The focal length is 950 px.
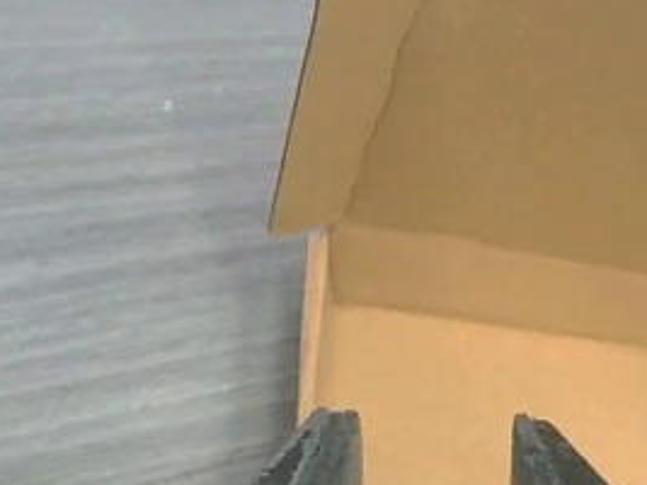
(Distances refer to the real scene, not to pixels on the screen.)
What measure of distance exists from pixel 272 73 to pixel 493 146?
0.13 m

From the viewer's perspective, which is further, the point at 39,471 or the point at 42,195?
the point at 42,195

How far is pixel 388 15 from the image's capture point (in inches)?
7.45

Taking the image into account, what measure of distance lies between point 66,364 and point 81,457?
27 millimetres

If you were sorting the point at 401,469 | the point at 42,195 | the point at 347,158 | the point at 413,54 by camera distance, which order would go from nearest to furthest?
the point at 413,54 < the point at 347,158 < the point at 401,469 < the point at 42,195

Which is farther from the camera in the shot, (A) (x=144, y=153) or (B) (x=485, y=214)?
(A) (x=144, y=153)

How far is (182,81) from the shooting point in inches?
12.95

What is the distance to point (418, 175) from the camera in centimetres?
23.9

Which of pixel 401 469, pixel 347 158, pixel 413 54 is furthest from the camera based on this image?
pixel 401 469

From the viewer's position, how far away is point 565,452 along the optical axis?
12.0 cm

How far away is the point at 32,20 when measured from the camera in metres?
0.33

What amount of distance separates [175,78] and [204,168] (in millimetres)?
40

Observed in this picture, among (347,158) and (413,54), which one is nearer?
(413,54)

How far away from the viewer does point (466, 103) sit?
21.8 cm

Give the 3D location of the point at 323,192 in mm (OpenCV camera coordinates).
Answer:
(1, -12, 234)

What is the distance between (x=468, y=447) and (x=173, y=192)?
118 mm

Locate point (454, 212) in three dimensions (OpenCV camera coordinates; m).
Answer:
(0.035, -0.008, 0.251)

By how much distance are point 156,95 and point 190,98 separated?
1.1 centimetres

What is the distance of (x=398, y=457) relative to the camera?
9.98 inches

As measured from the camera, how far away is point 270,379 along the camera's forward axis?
26.3cm

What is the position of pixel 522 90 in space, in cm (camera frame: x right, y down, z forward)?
(4.5, -3.4, 21.4)

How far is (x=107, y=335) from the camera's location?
0.26 m

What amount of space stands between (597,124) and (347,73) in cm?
6.4
